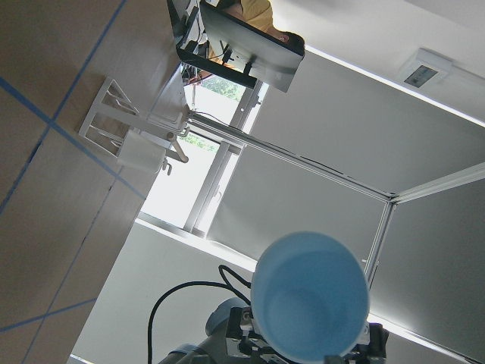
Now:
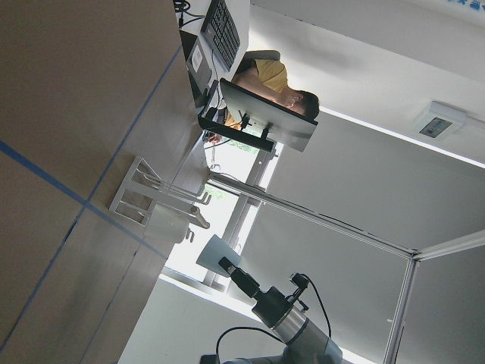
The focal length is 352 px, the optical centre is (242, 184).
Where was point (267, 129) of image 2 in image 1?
[250, 63]
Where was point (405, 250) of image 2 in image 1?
[382, 193]
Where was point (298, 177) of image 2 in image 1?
[281, 126]
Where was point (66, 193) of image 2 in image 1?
[27, 107]
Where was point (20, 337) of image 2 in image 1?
out of view
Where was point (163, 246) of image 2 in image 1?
[140, 184]
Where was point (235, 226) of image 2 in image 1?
[215, 173]
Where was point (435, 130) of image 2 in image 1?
[420, 80]
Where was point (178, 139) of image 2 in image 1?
[154, 67]
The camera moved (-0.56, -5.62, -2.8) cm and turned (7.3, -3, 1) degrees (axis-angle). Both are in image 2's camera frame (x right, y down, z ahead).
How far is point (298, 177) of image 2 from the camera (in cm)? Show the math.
In image 1: (281, 126)
Lens distortion: small
Corrected for the turn = (281, 126) rotated by (-7.3, 3, -1) degrees = (299, 170)
Disparity in y = 170 - 177 = -7 px, too small to triangulate
Depth by eye ≈ 279.5 cm
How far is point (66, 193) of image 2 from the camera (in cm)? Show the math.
In image 1: (27, 107)
Lens distortion: small
Corrected for the turn = (27, 107) rotated by (-7.3, 3, -1) degrees = (54, 158)
Disparity in y = 158 - 193 = -35 px
Pixels from centre = 158 - 184 = -26 px
Depth = (focal length × move down - pixels from centre × move ahead) / disparity = (352 × (-5.62) - (-26) × (-2.8)) / (-35) = (-1978.24 - 72.8) / (-35) = -2051.04 / (-35) = 58.6 cm
